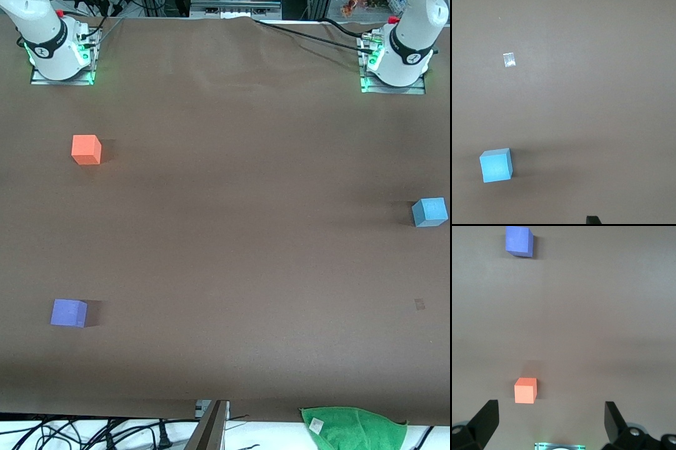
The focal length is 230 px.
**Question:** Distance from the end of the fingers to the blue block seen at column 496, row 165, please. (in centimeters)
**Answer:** Roughly 35.3 cm

